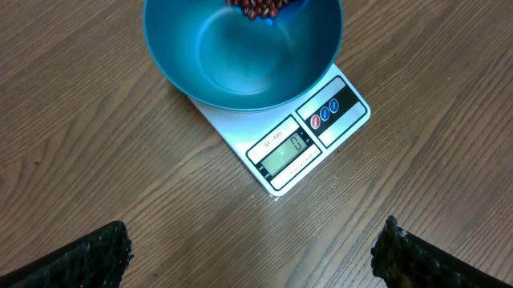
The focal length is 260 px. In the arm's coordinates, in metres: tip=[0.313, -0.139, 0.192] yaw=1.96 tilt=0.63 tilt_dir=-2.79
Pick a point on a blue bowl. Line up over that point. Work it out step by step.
Blue bowl: at (244, 64)
Where the gripper would land: (250, 206)
Offset right in the picture ~ -0.008 m
Offset up in the picture ~ 0.148 m
Picture right, in the arm's axes = (cos(yaw), sin(yaw)) = (cos(1.96), sin(1.96)) = (-0.379, 0.925)
Picture up, in the arm's axes = (-sin(yaw), cos(yaw)) = (-0.925, -0.379)
Move = offset right * picture right + offset up * picture up = -0.008 * (-0.379, 0.925) + 0.148 * (-0.925, -0.379) = (-0.134, -0.063) m
Target = tip + move = (0.313, -0.139) + (-0.134, -0.063) = (0.179, -0.202) m
Length of the move = sqrt((-0.134)**2 + (-0.063)**2) = 0.148 m
Lined up already (within 0.02 m)? 0.148 >= 0.02, so no
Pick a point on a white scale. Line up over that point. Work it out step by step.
White scale: at (282, 138)
Where the gripper would land: (250, 206)
Offset right in the picture ~ 0.033 m
Offset up in the picture ~ 0.073 m
Picture right, in the arm's axes = (cos(yaw), sin(yaw)) = (cos(1.96), sin(1.96)) = (-0.379, 0.925)
Picture up, in the arm's axes = (-sin(yaw), cos(yaw)) = (-0.925, -0.379)
Move = offset right * picture right + offset up * picture up = 0.033 * (-0.379, 0.925) + 0.073 * (-0.925, -0.379) = (-0.080, 0.003) m
Target = tip + move = (0.313, -0.139) + (-0.080, 0.003) = (0.233, -0.136) m
Length of the move = sqrt((-0.080)**2 + 0.003**2) = 0.080 m
Lined up already (within 0.02 m)? 0.080 >= 0.02, so no
